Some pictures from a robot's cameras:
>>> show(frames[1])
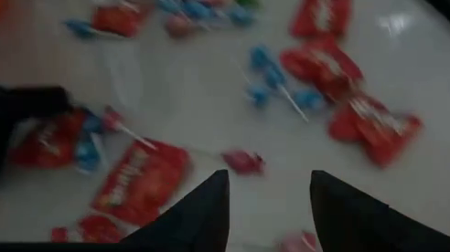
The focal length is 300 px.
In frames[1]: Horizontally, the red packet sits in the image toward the left.
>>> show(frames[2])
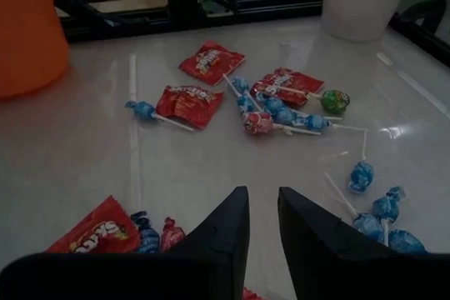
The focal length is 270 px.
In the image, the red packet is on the left.
